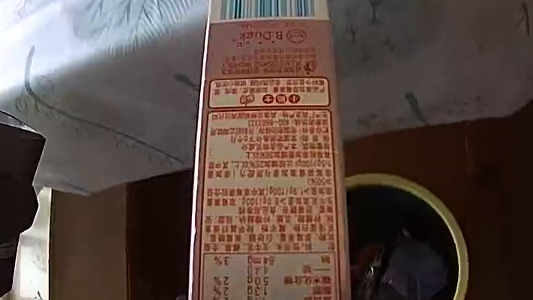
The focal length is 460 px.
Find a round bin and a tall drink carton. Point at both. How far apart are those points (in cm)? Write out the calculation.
Round bin: pixel (435, 268), depth ≈ 64.6 cm
Tall drink carton: pixel (270, 224), depth ≈ 10.9 cm
Gap in the image plane ≈ 26.6 cm
Depth gap = 64.6 − 10.9 = 53.7 cm
Straight-line distance = √(gap in the image plane² + depth gap²) = √(26.6² + 53.7²) = 59.9 cm
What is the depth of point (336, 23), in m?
0.184
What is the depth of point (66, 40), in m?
0.230
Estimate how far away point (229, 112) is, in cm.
12.0
